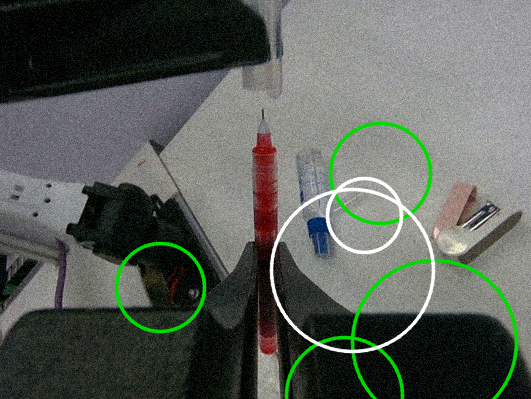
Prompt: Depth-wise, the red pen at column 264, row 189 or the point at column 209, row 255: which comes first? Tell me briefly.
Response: The red pen at column 264, row 189 is nearer the lens.

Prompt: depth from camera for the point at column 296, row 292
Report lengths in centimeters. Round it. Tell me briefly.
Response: Estimated at 9 cm.

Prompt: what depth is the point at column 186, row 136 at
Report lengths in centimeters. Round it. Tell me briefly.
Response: It's roughly 63 cm from the lens.

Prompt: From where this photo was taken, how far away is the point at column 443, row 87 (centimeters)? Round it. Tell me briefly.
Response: Roughly 36 cm.

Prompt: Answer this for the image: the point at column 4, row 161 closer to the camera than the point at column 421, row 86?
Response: Nope.

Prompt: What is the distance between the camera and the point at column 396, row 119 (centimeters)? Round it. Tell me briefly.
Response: The depth is 38 cm.

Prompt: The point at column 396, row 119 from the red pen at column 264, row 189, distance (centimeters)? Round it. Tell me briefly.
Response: It's about 30 cm.

